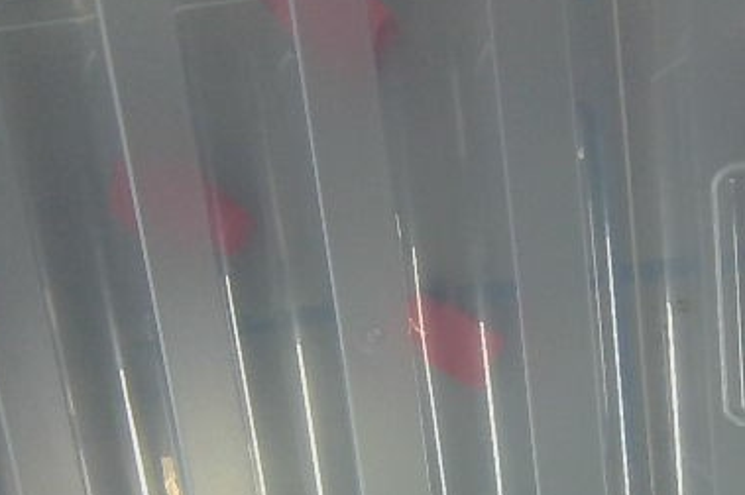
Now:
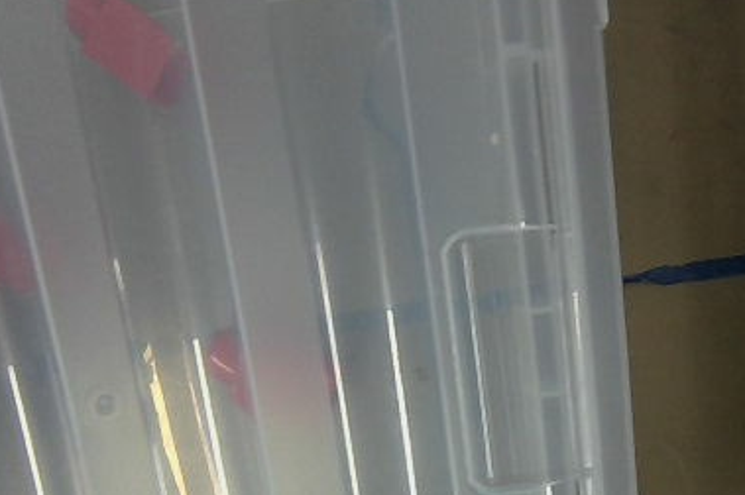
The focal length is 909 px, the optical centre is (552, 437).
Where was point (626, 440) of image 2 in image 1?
out of view
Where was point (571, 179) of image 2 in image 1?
out of view
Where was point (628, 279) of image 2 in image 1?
out of view
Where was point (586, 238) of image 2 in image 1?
out of view
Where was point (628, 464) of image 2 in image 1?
out of view
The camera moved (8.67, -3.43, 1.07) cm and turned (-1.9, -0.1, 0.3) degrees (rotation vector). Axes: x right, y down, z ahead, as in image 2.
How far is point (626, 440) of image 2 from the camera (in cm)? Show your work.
Same point in image 1: out of view, so can't triangulate
Depth by eye ≈ 28.6 cm
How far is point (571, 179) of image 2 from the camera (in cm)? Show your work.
Same point in image 1: out of view, so can't triangulate
Depth by eye ≈ 26.9 cm
